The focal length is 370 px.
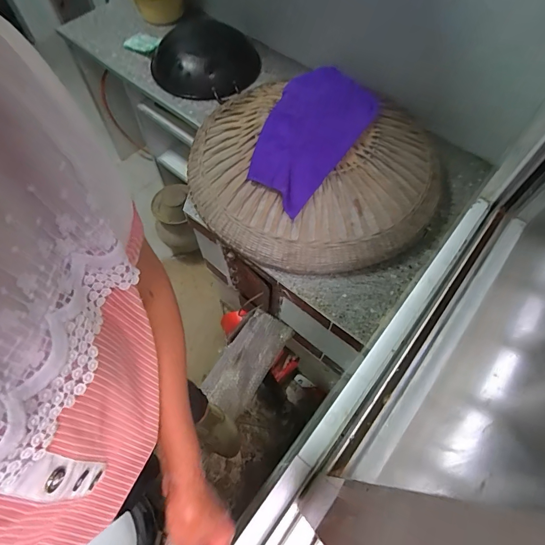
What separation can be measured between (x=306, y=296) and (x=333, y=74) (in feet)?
2.32

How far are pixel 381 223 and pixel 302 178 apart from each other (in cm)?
26.6

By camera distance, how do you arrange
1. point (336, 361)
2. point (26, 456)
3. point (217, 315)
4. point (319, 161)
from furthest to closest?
point (217, 315)
point (336, 361)
point (319, 161)
point (26, 456)

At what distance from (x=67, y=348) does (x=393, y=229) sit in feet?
3.24

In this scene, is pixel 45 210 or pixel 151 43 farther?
pixel 151 43

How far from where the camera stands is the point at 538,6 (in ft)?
2.56

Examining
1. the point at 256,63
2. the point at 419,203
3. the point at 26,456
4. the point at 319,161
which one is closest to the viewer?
the point at 26,456

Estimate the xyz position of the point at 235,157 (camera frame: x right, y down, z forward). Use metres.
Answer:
(-0.115, -0.358, 1.139)

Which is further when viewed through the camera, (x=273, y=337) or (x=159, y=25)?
(x=159, y=25)

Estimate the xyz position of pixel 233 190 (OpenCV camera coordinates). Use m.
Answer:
(-0.119, -0.250, 1.114)

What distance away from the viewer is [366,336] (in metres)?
1.01

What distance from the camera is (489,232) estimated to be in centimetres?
63.6

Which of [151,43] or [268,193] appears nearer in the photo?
[268,193]

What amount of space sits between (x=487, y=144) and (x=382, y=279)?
0.68m

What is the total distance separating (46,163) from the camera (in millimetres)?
202

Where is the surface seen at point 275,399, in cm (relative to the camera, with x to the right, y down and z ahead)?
(1.4, 59.5, 172.0)

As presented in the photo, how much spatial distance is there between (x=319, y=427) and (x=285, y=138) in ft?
2.60

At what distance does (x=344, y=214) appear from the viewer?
3.464 ft

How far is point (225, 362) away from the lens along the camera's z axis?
4.221ft

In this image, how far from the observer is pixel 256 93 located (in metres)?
1.31

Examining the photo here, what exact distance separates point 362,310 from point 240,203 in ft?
1.57

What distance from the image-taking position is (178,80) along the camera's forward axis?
4.690 feet

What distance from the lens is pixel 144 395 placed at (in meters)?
0.35
